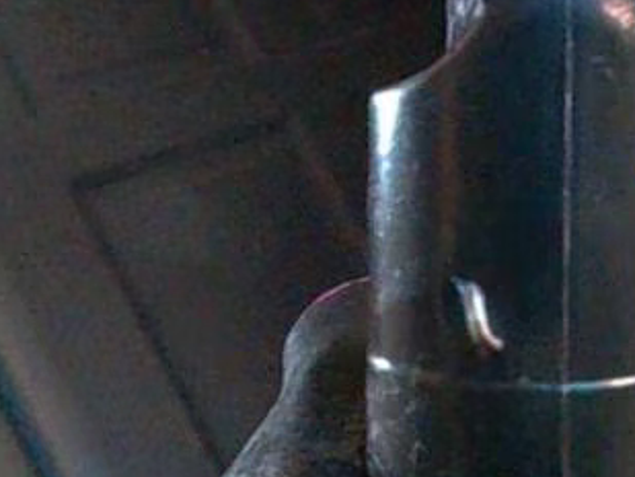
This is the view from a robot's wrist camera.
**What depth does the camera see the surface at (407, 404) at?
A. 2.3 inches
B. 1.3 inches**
A. 2.3 inches

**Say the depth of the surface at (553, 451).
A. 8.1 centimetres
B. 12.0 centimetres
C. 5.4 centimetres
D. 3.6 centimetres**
C. 5.4 centimetres

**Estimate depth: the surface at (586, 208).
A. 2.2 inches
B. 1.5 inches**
A. 2.2 inches

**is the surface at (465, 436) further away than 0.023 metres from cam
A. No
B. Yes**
B. Yes

